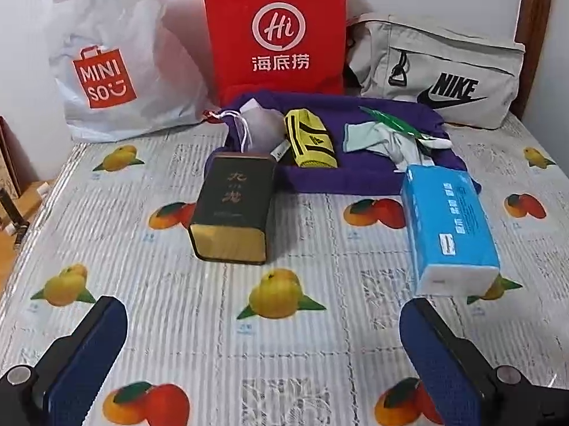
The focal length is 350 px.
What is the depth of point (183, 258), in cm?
39.5
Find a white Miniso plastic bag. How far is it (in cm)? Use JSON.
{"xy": [114, 45], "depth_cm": 43.1}
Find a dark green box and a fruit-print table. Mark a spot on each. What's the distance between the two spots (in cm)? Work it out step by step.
Dark green box: pixel (235, 200), depth ≈ 36.8 cm
Fruit-print table: pixel (298, 367), depth ≈ 29.7 cm
Offset in the image plane ≈ 16.4 cm
Depth offset = 36.8 − 29.7 = 7.1 cm
Straight-line distance = √(offset in the image plane² + depth offset²) = √(16.4² + 7.1²) = 17.9 cm
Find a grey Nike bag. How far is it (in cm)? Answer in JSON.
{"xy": [436, 76], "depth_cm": 52.8}
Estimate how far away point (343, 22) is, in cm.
52.0
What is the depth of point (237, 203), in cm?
36.5
